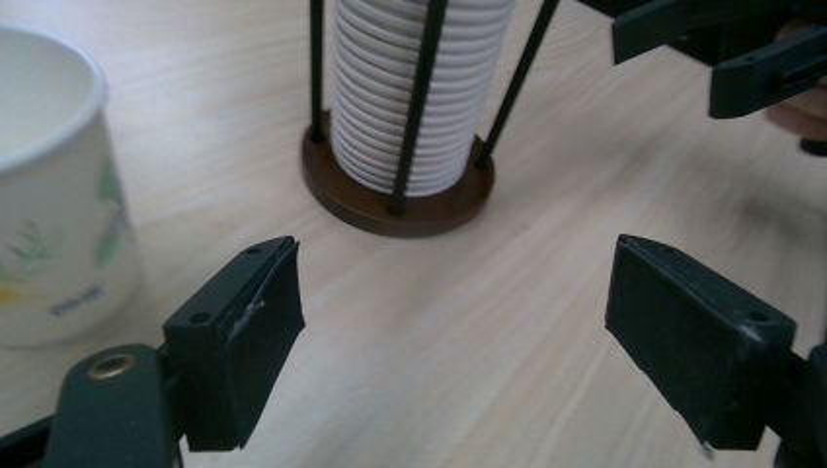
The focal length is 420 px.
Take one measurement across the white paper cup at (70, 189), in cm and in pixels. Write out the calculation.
True span: about 9.5 cm
Edges: (70, 45), (70, 338)
Span in the image = 338 - 45 = 293 px
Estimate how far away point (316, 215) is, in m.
0.206
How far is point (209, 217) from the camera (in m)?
0.192
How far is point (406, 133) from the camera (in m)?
0.168
